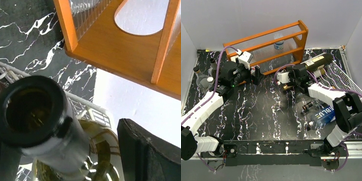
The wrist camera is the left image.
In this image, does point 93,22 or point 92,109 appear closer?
point 92,109

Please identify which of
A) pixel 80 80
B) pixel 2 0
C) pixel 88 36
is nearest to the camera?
pixel 2 0

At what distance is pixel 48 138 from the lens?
0.070 m

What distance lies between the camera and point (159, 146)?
0.091 meters

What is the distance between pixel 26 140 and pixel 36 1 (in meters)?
0.228

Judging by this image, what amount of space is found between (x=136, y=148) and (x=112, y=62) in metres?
0.218

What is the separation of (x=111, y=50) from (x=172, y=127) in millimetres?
309

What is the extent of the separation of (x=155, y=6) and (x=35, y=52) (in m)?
0.254

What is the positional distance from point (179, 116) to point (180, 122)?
0.055 feet

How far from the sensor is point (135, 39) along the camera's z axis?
1.077 feet

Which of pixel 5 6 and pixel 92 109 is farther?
pixel 5 6

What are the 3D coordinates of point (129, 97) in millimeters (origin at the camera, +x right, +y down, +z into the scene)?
(101, 19, 547)

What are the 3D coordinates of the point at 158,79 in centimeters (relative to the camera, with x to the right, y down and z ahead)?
(8.7, -1.4, 27.4)

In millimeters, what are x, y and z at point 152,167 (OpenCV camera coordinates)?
(24, 30, 82)

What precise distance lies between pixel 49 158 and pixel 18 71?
14.7cm

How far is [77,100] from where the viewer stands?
18.3cm

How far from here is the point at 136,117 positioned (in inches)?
22.42

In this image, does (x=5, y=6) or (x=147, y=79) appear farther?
(x=147, y=79)

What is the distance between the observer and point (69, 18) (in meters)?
0.288

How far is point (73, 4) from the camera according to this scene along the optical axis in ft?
1.038

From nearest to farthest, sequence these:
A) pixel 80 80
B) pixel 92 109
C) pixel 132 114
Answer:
pixel 92 109 < pixel 80 80 < pixel 132 114

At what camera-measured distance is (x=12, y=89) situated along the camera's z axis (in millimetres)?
79

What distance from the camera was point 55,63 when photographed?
34.4cm
